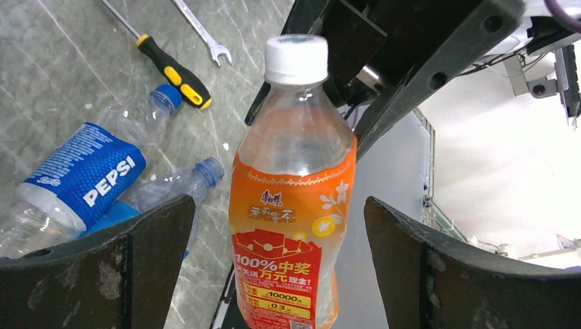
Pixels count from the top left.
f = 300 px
the spot at pixel 290,303/the spot at pixel 440,125 closer to camera	The spot at pixel 290,303.
the spot at pixel 422,180/the spot at pixel 345,44 closer to camera	The spot at pixel 345,44.
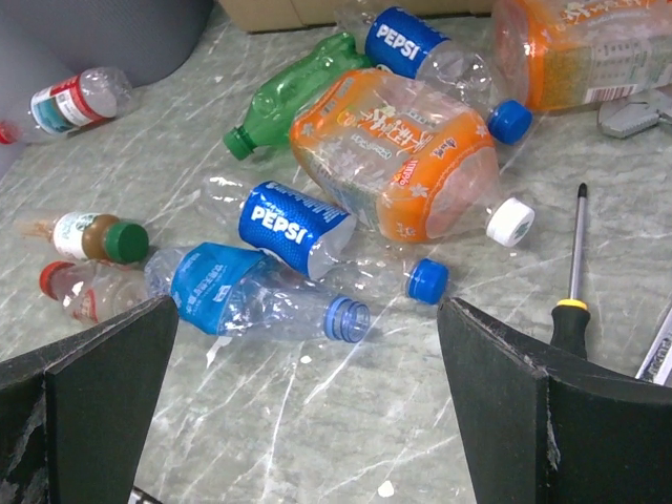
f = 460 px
the spot at pixel 265,469/the spot at pixel 517,387 closer to camera	The spot at pixel 517,387.
the spot at pixel 508,225/the spot at pixel 299,40 closer to camera	The spot at pixel 508,225.
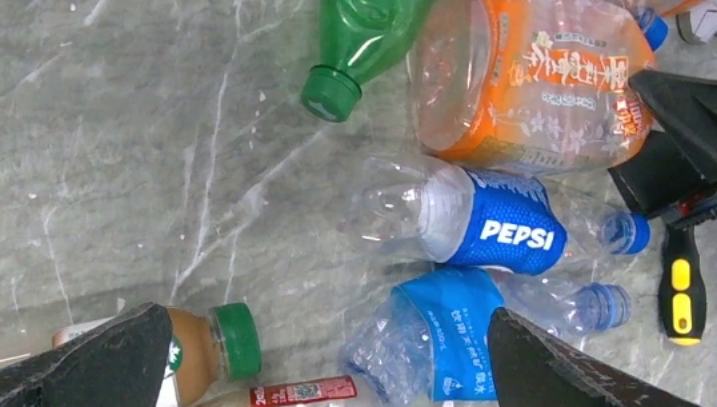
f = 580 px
the spot at pixel 61,131/the spot at pixel 628,100 closer to camera	The spot at pixel 61,131.
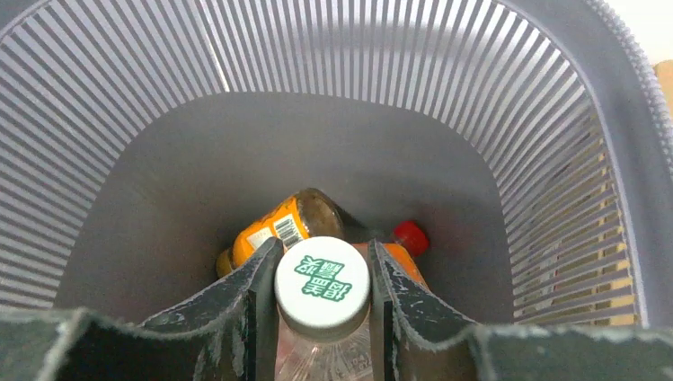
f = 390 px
the spot at pixel 206,213/the spot at pixel 202,61 closer to camera	The spot at pixel 202,61.
